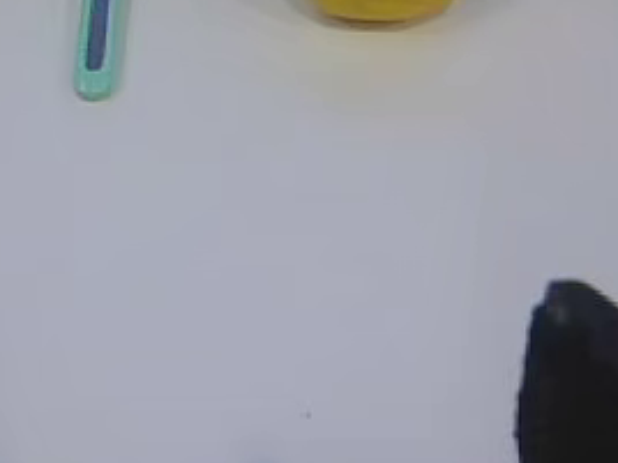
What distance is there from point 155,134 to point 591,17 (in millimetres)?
180

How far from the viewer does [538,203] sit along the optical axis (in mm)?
400

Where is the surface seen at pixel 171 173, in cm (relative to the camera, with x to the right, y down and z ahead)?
(-4.8, -2.0, 39.5)

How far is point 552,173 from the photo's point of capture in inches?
16.02

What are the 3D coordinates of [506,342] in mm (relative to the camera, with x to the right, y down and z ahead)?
(62, 34, 371)

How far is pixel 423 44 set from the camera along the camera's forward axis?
1.428ft

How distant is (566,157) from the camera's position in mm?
411

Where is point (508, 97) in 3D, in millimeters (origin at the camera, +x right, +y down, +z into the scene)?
(74, -50, 424)

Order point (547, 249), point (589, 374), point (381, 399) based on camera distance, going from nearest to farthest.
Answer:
point (589, 374), point (381, 399), point (547, 249)

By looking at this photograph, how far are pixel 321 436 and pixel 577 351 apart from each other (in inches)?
9.80

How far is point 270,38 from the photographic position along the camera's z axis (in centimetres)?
43.2

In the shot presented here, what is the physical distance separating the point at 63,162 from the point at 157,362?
0.084m

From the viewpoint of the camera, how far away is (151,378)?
1.164ft

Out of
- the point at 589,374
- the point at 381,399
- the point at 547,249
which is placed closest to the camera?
the point at 589,374

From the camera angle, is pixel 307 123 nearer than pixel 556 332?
No

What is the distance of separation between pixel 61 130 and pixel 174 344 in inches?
3.72

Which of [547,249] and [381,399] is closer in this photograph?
[381,399]

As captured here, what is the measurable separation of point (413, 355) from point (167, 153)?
111 millimetres

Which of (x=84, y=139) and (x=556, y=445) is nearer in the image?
(x=556, y=445)

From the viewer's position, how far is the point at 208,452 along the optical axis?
34.4 cm

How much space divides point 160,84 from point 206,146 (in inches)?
1.33

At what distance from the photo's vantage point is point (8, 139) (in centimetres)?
39.8

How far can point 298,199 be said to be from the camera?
394mm
